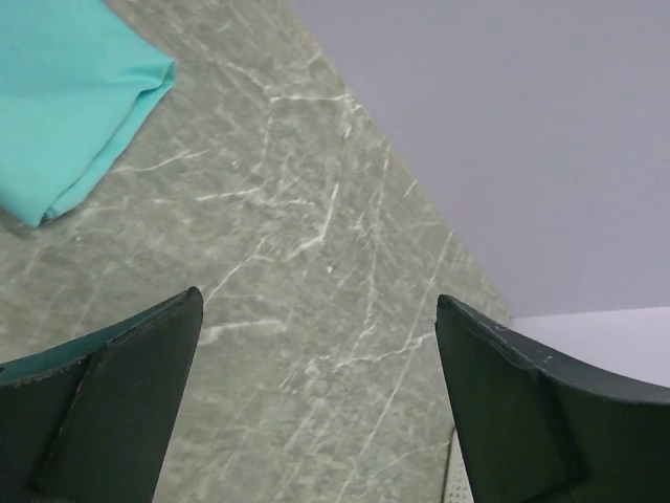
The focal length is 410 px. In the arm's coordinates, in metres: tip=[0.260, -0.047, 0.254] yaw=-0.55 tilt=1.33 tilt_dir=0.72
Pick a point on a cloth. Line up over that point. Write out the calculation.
Cloth: at (82, 81)
Where the gripper would land: (74, 339)
Gap right in the image ≈ -0.043 m
Gap up in the image ≈ 0.180 m
Image right, in the arm's axes = (cos(yaw), sin(yaw)) = (cos(-0.55), sin(-0.55)) = (0.853, -0.523)
Image up, in the arm's axes = (-sin(yaw), cos(yaw)) = (0.523, 0.853)
Move = gap right * image right + gap up * image up = -0.043 * (0.853, -0.523) + 0.180 * (0.523, 0.853) = (0.057, 0.176) m
Goal = tip + move = (0.260, -0.047) + (0.057, 0.176) = (0.317, 0.129) m
Distance to move = sqrt(0.057^2 + 0.176^2) = 0.185 m
Lined up to begin with (within 0.02 m)? 0.185 >= 0.02, so no
